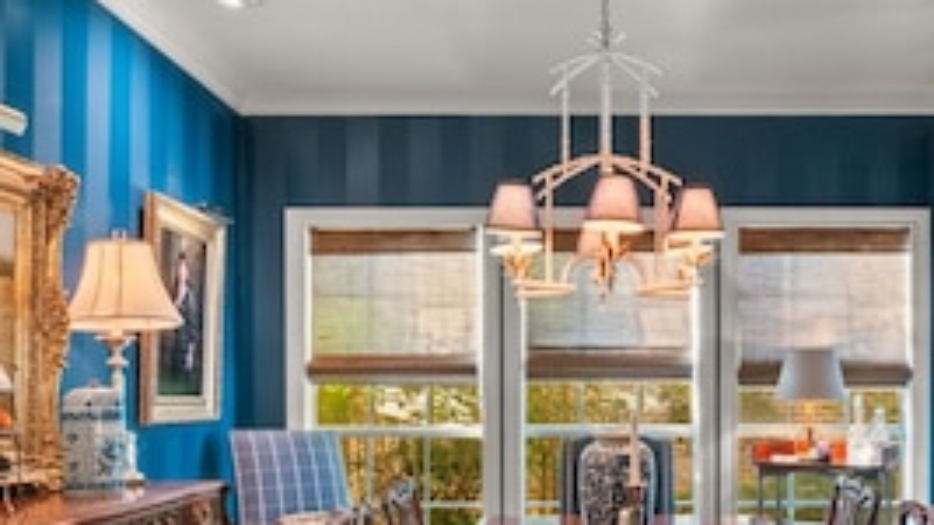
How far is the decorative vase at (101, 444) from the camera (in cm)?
310.4
